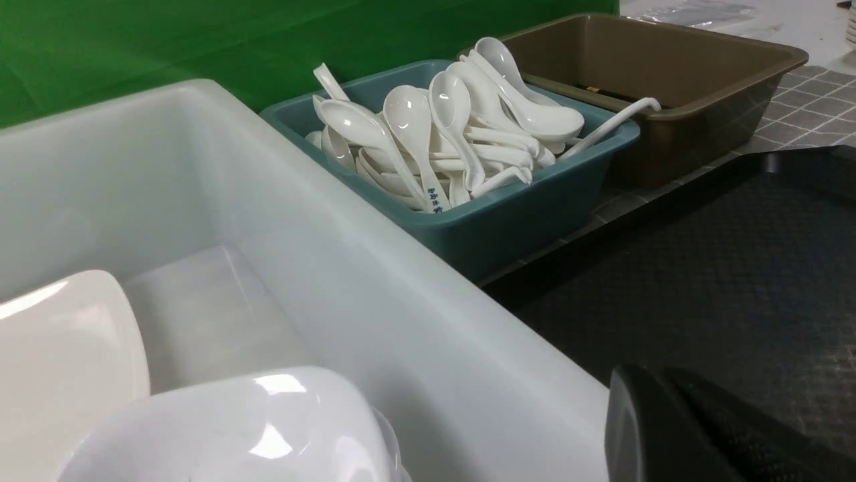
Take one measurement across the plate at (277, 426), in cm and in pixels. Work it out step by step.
Real size ≈ 11.5 cm
Opposite edges: (102, 424), (377, 424)
Size in the image = 377 - 102 = 275 px
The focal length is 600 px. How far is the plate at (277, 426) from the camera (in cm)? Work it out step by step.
Depth = focal length · real size / size in the image = 600 · 11.5 / 275 = 25.1 cm
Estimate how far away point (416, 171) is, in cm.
50.8
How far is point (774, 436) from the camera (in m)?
0.091
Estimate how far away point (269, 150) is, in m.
0.381
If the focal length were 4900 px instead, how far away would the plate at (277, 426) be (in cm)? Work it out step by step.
Depth = focal length · real size / size in the image = 4900 · 11.5 / 275 = 204.9 cm
